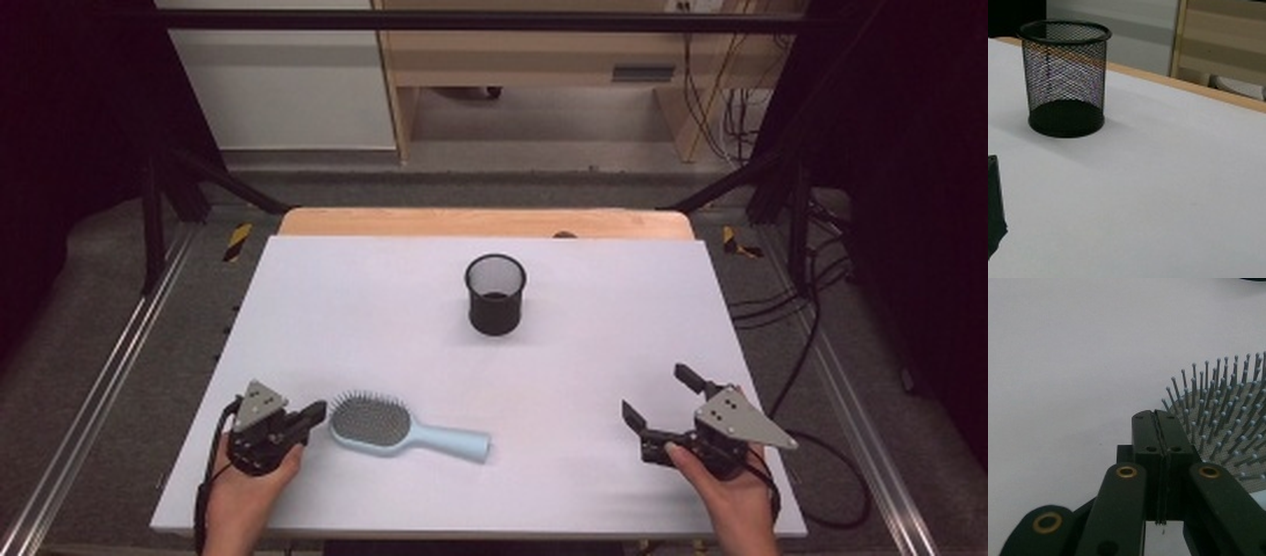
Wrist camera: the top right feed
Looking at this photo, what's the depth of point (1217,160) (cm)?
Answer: Maybe 32.0cm.
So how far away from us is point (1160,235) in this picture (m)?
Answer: Point (1160,235) sits about 0.228m away.
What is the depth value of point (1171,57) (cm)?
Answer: Depth: 157.3cm.
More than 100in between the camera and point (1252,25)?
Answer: no
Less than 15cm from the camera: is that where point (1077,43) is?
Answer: no
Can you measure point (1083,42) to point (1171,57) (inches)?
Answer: Looks like 52.5in.
